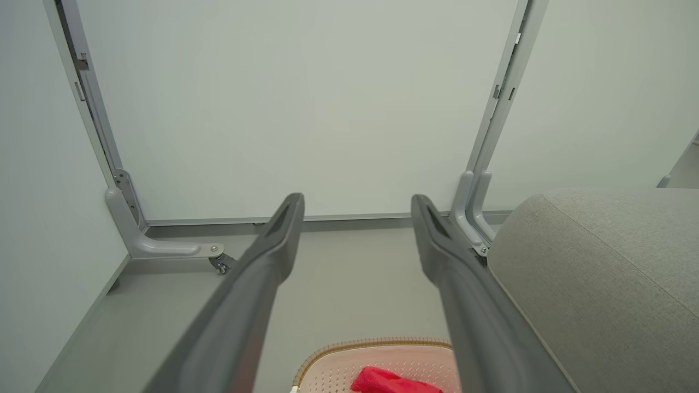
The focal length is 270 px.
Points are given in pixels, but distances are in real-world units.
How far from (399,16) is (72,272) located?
0.819m

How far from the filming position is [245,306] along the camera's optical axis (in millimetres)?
64

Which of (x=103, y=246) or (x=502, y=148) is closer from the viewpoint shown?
(x=103, y=246)

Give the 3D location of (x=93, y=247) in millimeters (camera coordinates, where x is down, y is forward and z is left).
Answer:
(114, 501, 501)

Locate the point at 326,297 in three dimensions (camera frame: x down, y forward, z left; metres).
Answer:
(0.271, 0.667, 0.058)

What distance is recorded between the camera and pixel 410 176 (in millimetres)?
814

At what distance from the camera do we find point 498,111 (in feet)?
2.513

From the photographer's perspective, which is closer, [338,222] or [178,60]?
[178,60]

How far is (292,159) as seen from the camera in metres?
0.716

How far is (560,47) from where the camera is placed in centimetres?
69.8

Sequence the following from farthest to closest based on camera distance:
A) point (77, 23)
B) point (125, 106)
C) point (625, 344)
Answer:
point (125, 106) → point (77, 23) → point (625, 344)

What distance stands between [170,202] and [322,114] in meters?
0.472

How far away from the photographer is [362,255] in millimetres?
805

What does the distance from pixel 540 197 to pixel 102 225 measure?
2.992 feet

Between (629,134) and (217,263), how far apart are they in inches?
54.72

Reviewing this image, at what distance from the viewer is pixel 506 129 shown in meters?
0.796

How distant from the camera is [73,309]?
0.444 metres

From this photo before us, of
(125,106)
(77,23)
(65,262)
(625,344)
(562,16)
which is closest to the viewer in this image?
(625,344)

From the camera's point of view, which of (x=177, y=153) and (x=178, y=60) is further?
(x=177, y=153)

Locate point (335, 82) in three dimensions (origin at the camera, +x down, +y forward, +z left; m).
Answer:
(-0.256, 0.639, 0.035)

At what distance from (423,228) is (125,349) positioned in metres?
0.711

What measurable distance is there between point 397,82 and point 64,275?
77.1 cm

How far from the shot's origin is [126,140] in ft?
2.004
